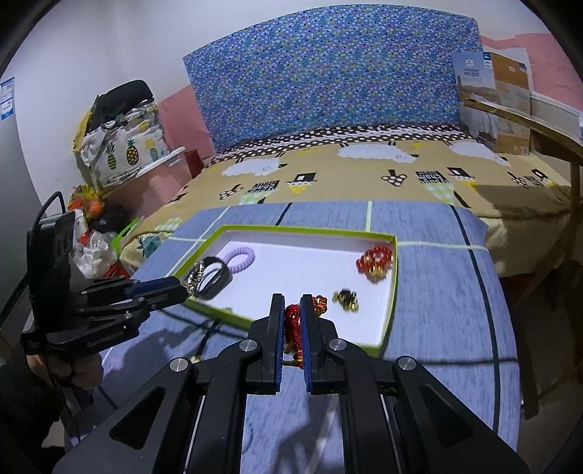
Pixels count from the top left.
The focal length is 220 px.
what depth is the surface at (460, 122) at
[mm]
909mm
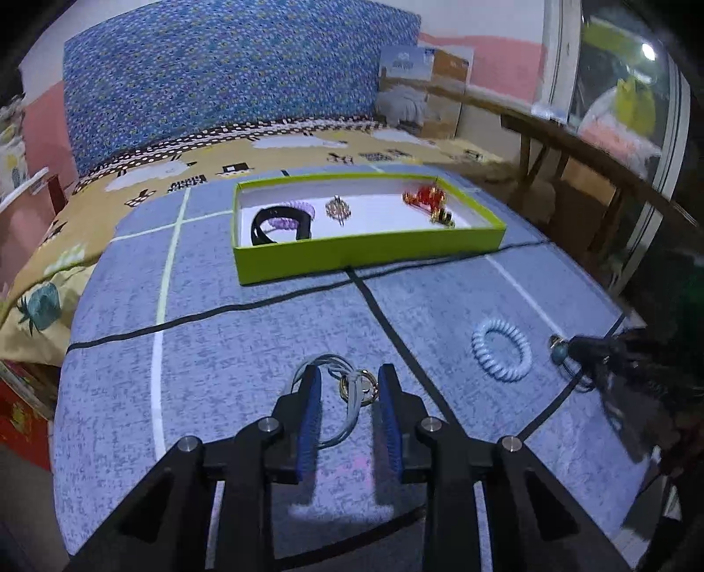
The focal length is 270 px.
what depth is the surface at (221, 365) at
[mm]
149mm
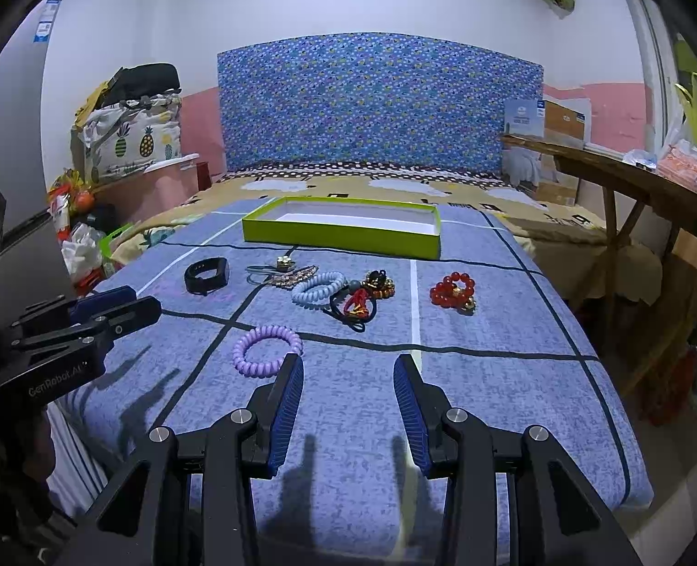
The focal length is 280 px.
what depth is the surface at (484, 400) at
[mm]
160mm
